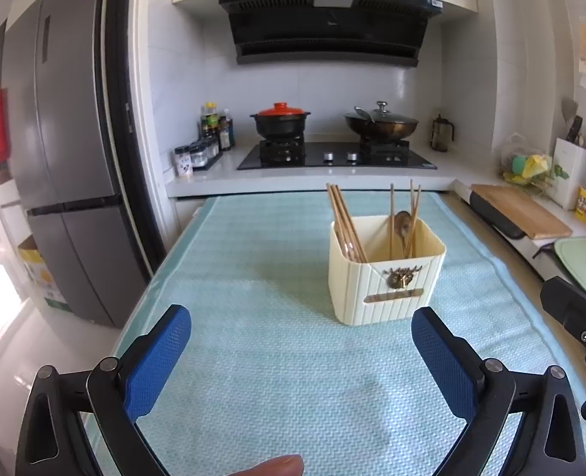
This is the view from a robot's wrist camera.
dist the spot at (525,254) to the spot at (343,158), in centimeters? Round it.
73 centimeters
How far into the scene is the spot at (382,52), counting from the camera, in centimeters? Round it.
98 centimeters
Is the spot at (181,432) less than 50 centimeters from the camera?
Yes
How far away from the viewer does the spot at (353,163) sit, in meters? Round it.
0.93 meters
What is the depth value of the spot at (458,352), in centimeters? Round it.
7 centimeters
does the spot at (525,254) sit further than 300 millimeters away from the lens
Yes
